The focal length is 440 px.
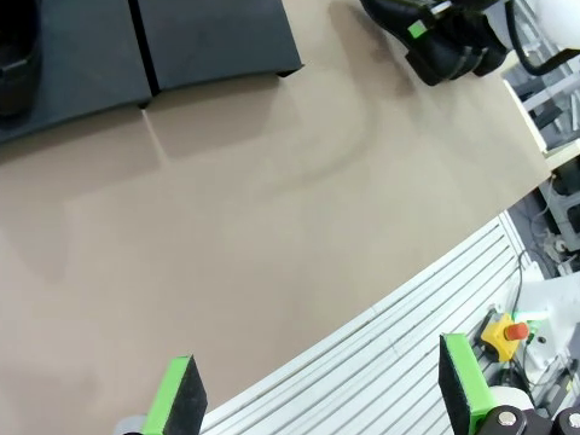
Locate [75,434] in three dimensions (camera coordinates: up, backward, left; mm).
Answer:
(-219, -376, 223)

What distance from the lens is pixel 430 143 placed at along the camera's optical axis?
764mm

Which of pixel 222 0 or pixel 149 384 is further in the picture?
pixel 222 0

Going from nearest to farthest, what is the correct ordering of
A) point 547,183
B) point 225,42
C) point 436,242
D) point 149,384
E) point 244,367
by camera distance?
point 149,384 < point 244,367 < point 225,42 < point 436,242 < point 547,183

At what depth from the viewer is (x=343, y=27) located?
75.6cm

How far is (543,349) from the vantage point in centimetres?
87.8

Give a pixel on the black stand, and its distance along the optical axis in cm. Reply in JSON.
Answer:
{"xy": [209, 5], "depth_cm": 51.7}

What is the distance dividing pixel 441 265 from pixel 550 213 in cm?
226.4

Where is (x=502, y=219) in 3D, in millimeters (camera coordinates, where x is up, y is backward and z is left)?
(-2, -1023, -534)

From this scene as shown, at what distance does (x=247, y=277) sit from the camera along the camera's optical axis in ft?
1.715

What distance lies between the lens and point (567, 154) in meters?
1.262

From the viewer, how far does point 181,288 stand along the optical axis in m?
0.482

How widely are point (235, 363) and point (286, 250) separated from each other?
0.158 meters

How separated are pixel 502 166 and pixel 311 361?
572mm

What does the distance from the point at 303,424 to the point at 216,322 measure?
268 millimetres

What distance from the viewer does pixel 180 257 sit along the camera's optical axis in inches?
19.40

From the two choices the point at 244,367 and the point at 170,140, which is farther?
the point at 170,140

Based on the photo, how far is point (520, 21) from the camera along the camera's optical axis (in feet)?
11.269
